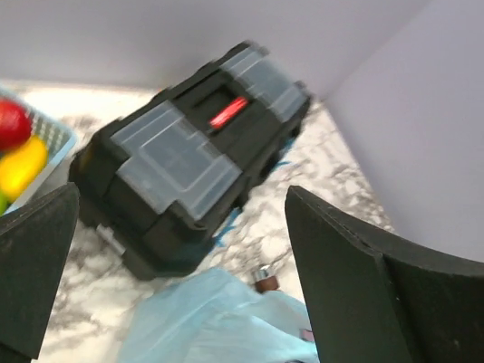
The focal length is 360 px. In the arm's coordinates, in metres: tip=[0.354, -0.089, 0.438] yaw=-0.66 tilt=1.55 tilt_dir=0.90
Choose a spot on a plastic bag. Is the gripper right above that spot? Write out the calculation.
Plastic bag: at (243, 318)
Spot straight below the gripper: (56, 350)
Gap right in the image ≈ 0.127 m
Gap up in the image ≈ -0.003 m
Image right, in the arm's axes = (cos(yaw), sin(yaw)) = (cos(-0.66), sin(-0.66)) = (0.790, -0.613)
Image up, in the arm's axes = (-sin(yaw), cos(yaw)) = (0.613, 0.790)
Move = gap right · image right + gap up · image up = 0.127 · (0.790, -0.613) + (-0.003) · (0.613, 0.790) = (0.098, -0.080) m
Goal = tip + move = (0.354, -0.089) + (0.098, -0.080) = (0.452, -0.169) m
Distance to move = √(0.098² + (-0.080)²) = 0.127 m
Lined up (within 0.02 m)? 0.127 ≥ 0.02, so no
